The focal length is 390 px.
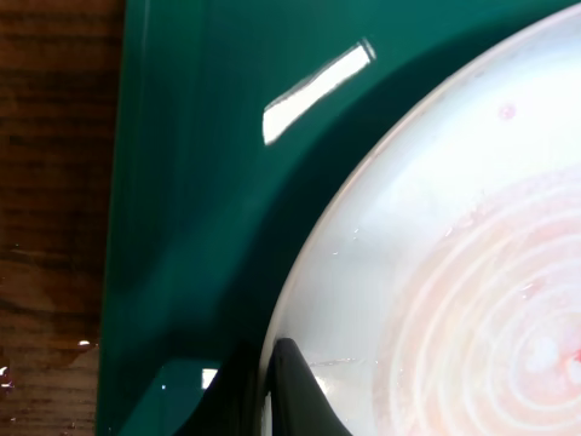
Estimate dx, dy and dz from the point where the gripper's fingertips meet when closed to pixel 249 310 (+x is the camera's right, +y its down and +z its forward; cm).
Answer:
(-0.2, -1.1, 0.2)

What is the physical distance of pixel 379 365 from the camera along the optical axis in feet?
0.346

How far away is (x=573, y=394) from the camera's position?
0.398ft

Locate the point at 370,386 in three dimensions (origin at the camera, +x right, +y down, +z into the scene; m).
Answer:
(0.021, 0.045, 0.106)

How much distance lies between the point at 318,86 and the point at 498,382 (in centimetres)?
9.6

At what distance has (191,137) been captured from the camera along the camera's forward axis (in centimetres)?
8.5

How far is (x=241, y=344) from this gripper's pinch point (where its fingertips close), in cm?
1.0

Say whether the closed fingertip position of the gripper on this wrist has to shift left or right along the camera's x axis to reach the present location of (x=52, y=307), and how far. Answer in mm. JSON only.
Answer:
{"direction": "left", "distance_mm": 49}

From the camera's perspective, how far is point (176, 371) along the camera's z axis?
98 millimetres

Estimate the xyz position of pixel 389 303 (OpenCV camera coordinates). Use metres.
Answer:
(0.025, 0.022, 0.102)

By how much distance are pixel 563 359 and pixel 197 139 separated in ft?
0.389

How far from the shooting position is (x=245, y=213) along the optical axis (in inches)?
3.60

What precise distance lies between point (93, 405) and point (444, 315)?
0.309 ft

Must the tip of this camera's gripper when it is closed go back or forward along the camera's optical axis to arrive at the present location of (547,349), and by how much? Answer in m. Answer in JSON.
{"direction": "forward", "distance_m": 0.020}

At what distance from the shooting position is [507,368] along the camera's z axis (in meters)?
0.114

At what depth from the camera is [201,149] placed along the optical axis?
3.38 inches

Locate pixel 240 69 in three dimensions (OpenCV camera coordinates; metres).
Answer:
(-0.011, -0.032, 0.084)

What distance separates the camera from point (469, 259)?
10.4 cm

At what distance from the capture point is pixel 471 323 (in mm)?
108

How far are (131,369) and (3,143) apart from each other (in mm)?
60

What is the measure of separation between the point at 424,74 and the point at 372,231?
38 millimetres

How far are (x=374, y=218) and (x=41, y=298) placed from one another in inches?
3.18
